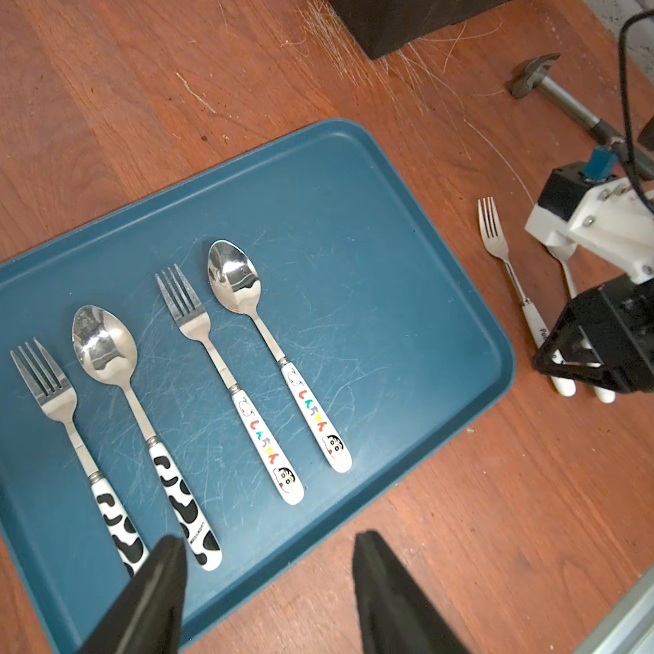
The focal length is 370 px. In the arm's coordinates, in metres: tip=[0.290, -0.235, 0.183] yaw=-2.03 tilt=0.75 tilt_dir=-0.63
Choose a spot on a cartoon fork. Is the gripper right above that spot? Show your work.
Cartoon fork: pixel (189, 316)
Spot straight below the gripper: (239, 474)
Gap right in the image ≈ -0.038 m
Gap up in the image ≈ 0.105 m
Image right, in the arm's axes = (cos(yaw), sin(yaw)) = (cos(-2.03), sin(-2.03)) = (-0.443, -0.896)
Image up, in the arm's axes = (-sin(yaw), cos(yaw)) = (0.896, -0.443)
Move = gap right × image right + gap up × image up = -0.038 × (-0.443, -0.896) + 0.105 × (0.896, -0.443) = (0.111, -0.012) m
Goal = tip + move = (0.290, -0.235) + (0.111, -0.012) = (0.401, -0.247) m
Length of the move = √(0.111² + (-0.012)²) = 0.112 m
Lined up (within 0.02 m)? 0.112 ≥ 0.02, so no
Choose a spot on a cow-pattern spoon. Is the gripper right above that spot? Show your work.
Cow-pattern spoon: pixel (103, 345)
Spot straight below the gripper: (239, 474)
Gap right in the image ≈ -0.092 m
Gap up in the image ≈ 0.080 m
Image right, in the arm's axes = (cos(yaw), sin(yaw)) = (cos(-2.03), sin(-2.03)) = (-0.443, -0.896)
Image up, in the arm's axes = (-sin(yaw), cos(yaw)) = (0.896, -0.443)
Move = gap right × image right + gap up × image up = -0.092 × (-0.443, -0.896) + 0.080 × (0.896, -0.443) = (0.112, 0.047) m
Goal = tip + move = (0.290, -0.235) + (0.112, 0.047) = (0.402, -0.188) m
Length of the move = √(0.112² + 0.047²) = 0.121 m
Lined up (within 0.02 m)? 0.121 ≥ 0.02, so no
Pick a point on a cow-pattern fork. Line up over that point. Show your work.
Cow-pattern fork: pixel (53, 390)
Spot straight below the gripper: (239, 474)
Gap right in the image ≈ -0.126 m
Gap up in the image ≈ 0.052 m
Image right, in the arm's axes = (cos(yaw), sin(yaw)) = (cos(-2.03), sin(-2.03)) = (-0.443, -0.896)
Image up, in the arm's axes = (-sin(yaw), cos(yaw)) = (0.896, -0.443)
Move = gap right × image right + gap up × image up = -0.126 × (-0.443, -0.896) + 0.052 × (0.896, -0.443) = (0.102, 0.090) m
Goal = tip + move = (0.290, -0.235) + (0.102, 0.090) = (0.392, -0.145) m
Length of the move = √(0.102² + 0.090²) = 0.136 m
Lined up before moving (within 0.02 m)? 0.136 ≥ 0.02, so no
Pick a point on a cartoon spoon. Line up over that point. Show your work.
Cartoon spoon: pixel (236, 277)
Spot straight below the gripper: (239, 474)
Gap right in the image ≈ -0.005 m
Gap up in the image ≈ 0.129 m
Image right, in the arm's axes = (cos(yaw), sin(yaw)) = (cos(-2.03), sin(-2.03)) = (-0.443, -0.896)
Image up, in the arm's axes = (-sin(yaw), cos(yaw)) = (0.896, -0.443)
Move = gap right × image right + gap up × image up = -0.005 × (-0.443, -0.896) + 0.129 × (0.896, -0.443) = (0.118, -0.053) m
Goal = tip + move = (0.290, -0.235) + (0.118, -0.053) = (0.408, -0.288) m
Length of the move = √(0.118² + (-0.053)²) = 0.129 m
Lined up before moving (within 0.02 m)? 0.129 ≥ 0.02, so no
